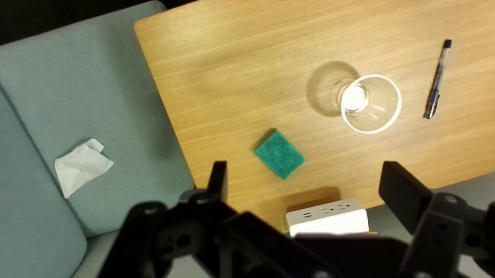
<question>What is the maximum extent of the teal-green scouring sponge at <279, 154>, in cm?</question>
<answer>9 cm end to end.</answer>
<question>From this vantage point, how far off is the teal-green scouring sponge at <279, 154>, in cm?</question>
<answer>Around 54 cm.</answer>
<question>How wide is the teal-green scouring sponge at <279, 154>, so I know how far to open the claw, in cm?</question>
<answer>About 6 cm.</answer>
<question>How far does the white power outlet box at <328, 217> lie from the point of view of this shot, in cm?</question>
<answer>It's about 52 cm away.</answer>
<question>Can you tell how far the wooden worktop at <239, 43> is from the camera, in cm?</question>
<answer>The depth is 49 cm.</answer>
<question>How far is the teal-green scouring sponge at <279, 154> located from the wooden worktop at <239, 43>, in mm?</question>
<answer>Approximately 215 mm.</answer>
